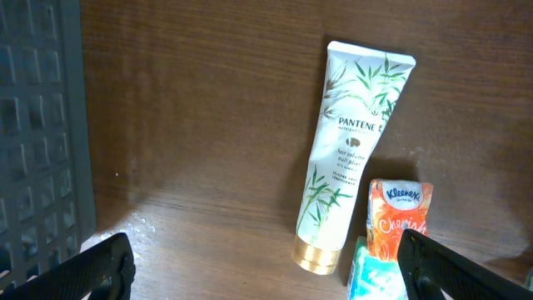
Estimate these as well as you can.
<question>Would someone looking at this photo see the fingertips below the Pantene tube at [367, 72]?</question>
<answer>Yes.</answer>
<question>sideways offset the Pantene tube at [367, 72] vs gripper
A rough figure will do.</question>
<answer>It's 3 in right.</answer>
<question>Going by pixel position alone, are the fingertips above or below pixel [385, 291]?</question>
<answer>The fingertips appear above pixel [385, 291] in the shot.</answer>
